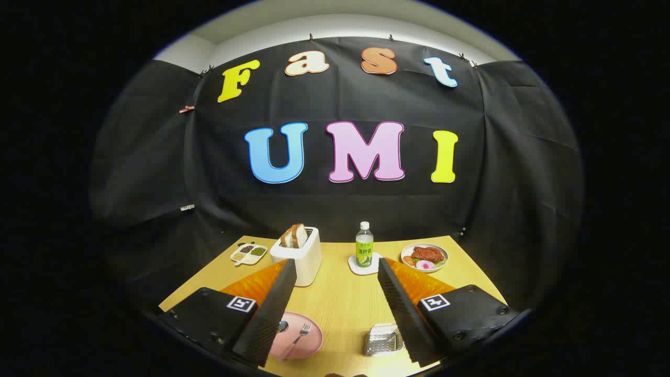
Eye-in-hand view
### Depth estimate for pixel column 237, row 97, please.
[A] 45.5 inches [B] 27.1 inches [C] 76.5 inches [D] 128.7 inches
B

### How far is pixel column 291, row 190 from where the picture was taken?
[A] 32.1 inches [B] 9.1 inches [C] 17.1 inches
A

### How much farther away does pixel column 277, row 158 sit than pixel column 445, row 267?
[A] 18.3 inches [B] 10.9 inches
B

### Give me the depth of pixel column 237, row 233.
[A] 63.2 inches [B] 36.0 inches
B

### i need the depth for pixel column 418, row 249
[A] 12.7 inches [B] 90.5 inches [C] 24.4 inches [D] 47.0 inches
C

